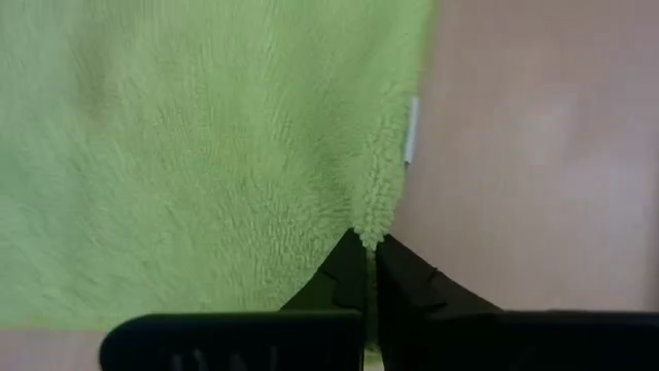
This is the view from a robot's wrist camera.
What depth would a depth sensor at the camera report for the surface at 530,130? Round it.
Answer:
About 13 cm
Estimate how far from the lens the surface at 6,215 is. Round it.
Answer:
About 12 cm
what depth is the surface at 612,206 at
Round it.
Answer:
About 12 cm
